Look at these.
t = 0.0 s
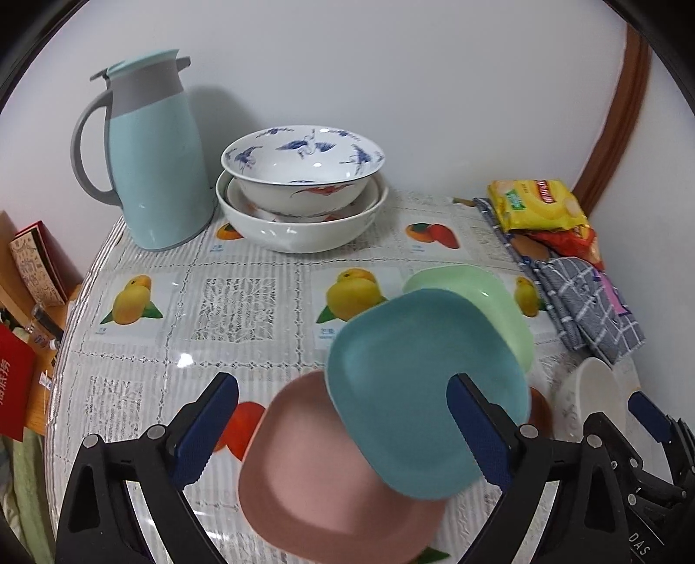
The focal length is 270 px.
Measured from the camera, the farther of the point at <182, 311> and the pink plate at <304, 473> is the point at <182, 311>.
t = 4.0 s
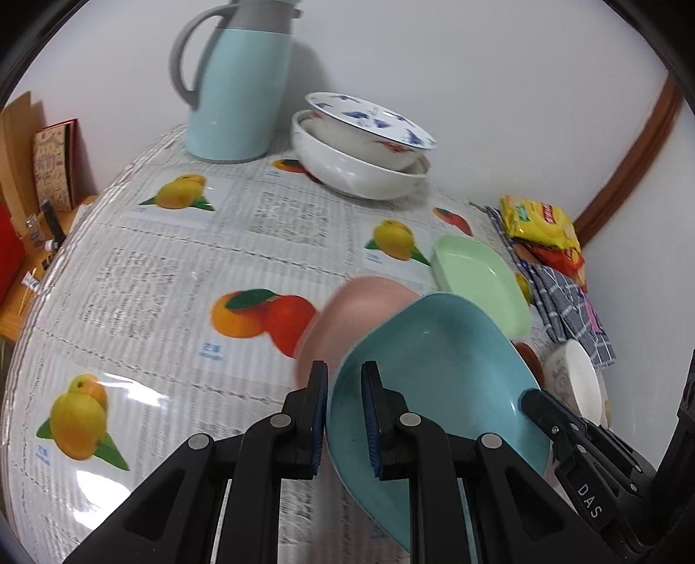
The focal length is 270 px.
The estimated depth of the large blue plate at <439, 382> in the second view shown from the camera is 15 centimeters.
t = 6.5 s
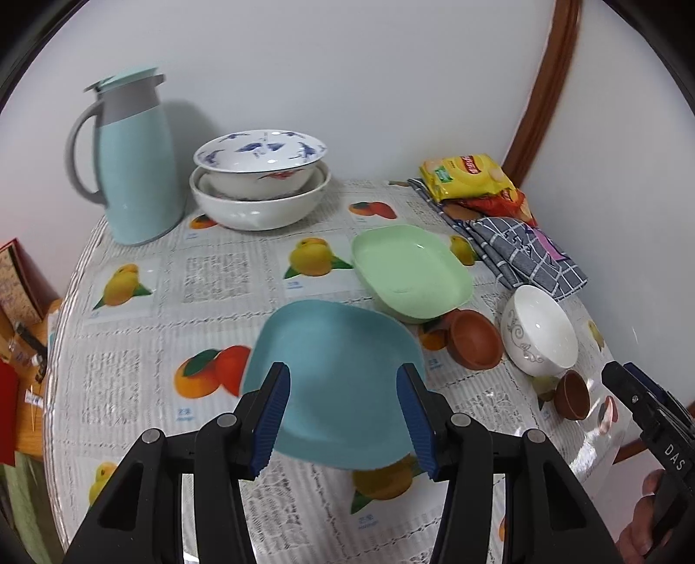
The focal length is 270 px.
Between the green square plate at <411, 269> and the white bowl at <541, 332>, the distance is 21 centimeters.
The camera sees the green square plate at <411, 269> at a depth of 34 centimeters.
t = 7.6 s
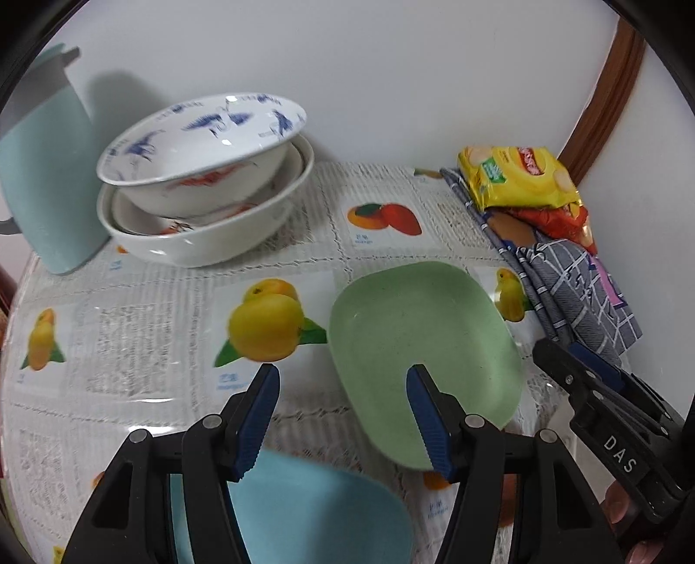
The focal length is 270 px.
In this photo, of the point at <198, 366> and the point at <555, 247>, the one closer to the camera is the point at <198, 366>.
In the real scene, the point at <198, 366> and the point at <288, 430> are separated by 7 centimeters, point to point.
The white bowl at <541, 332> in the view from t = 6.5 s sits 29 centimeters from the camera.
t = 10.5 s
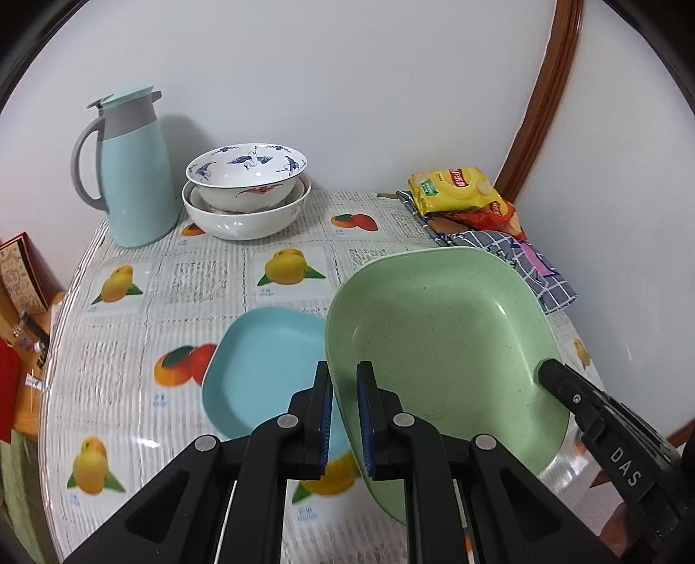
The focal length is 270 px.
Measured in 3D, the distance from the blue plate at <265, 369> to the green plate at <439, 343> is 17 centimeters.
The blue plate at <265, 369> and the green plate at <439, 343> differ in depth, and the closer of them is the green plate.
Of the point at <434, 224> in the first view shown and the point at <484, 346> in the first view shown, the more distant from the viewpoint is the point at <434, 224> in the first view shown.
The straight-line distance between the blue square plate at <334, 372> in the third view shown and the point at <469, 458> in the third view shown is 18 centimeters.
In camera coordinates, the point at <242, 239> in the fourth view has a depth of 17 centimeters.
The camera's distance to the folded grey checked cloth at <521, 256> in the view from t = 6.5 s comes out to 34 centimeters.
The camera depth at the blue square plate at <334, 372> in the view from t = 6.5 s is 23 centimeters.
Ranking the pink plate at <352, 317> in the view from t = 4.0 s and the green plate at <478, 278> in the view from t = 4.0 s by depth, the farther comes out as the green plate.
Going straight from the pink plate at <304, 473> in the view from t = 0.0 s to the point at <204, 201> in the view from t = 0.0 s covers 32 centimeters.
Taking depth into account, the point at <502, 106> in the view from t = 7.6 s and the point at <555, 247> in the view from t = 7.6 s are 25 centimeters apart.
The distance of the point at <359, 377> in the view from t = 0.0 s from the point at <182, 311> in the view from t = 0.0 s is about 18 centimeters.
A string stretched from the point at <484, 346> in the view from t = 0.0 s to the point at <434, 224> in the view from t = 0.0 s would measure 23 centimeters.
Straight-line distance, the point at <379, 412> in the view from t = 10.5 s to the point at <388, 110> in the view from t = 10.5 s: 54 centimeters.
